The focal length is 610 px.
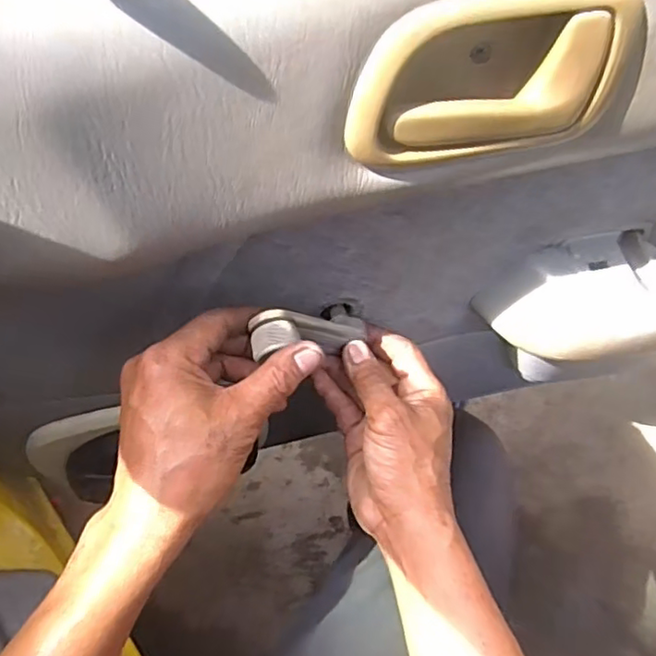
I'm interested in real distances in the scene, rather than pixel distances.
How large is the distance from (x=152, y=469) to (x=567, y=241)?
325 millimetres

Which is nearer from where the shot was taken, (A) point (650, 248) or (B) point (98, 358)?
(B) point (98, 358)

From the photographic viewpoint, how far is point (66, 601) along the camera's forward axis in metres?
0.295

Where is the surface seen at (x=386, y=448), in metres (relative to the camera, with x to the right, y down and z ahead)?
(0.036, 0.075, 0.379)

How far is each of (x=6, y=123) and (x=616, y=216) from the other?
38.0 centimetres

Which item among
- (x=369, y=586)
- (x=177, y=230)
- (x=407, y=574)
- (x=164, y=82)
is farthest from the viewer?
(x=369, y=586)

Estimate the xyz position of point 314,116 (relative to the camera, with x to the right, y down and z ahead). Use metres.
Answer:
(-0.006, -0.087, 0.254)

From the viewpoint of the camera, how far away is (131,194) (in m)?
0.253

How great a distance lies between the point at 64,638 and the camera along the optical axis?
28.4 cm

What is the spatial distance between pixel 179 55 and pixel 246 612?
0.803m

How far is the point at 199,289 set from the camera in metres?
0.385

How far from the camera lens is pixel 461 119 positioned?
26.8cm

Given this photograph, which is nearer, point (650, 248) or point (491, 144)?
point (491, 144)

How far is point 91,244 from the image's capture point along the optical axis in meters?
0.268

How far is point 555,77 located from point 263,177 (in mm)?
131

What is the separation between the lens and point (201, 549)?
2.860 feet

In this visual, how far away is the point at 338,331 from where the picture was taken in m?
0.409

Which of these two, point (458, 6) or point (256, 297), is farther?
point (256, 297)

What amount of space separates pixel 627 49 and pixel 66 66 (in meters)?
0.228

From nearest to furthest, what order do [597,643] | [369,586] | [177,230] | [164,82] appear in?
[164,82] → [177,230] → [369,586] → [597,643]

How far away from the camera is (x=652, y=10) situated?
25.9 centimetres

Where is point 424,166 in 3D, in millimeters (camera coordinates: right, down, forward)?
(45, -75, 289)

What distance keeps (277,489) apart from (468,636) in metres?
0.618
